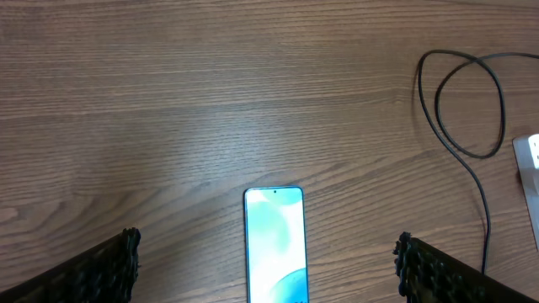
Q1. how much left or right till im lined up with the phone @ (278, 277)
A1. 1.0 centimetres to the right

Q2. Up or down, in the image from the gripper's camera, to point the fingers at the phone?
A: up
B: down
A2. B

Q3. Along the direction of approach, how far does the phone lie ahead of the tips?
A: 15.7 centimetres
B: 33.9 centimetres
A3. A

